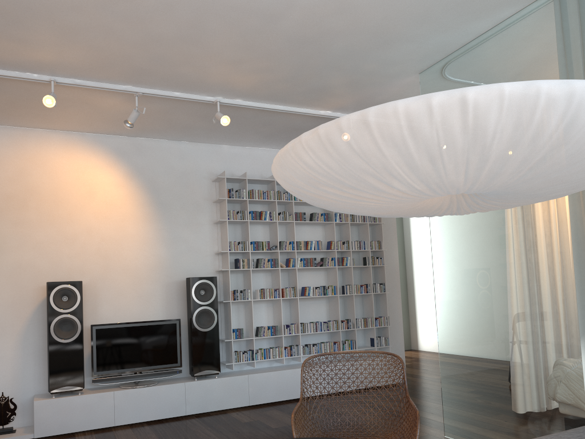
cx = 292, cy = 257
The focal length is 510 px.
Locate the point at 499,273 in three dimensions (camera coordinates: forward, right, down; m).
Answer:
(3.28, 1.35, 0.10)

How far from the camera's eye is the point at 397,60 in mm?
3720

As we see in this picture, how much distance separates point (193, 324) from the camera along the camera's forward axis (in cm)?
492

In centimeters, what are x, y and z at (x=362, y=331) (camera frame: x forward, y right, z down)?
(614, 85, 90)

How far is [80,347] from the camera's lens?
4.47 metres

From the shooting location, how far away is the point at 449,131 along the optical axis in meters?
1.40

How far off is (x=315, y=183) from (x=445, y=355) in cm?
240

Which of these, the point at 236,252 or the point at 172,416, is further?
the point at 236,252

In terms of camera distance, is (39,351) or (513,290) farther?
(39,351)

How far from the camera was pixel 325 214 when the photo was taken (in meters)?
5.82

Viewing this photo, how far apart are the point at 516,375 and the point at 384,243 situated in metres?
3.35

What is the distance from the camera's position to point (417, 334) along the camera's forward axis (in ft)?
29.6

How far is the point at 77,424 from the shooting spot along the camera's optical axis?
172 inches

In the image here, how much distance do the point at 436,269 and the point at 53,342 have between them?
327cm

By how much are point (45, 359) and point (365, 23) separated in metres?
3.91

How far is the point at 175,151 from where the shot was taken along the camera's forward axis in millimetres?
5323

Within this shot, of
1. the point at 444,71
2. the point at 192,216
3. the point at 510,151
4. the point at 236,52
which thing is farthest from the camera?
the point at 192,216

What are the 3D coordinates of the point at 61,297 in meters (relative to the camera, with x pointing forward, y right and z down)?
(4.48, -2.04, 0.35)

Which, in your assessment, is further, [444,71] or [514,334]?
[444,71]

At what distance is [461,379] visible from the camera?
142 inches

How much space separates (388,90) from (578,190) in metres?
2.62

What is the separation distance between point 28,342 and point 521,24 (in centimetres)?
464

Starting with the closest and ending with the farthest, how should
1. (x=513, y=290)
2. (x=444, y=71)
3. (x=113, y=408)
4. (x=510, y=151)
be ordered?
(x=510, y=151) → (x=513, y=290) → (x=444, y=71) → (x=113, y=408)
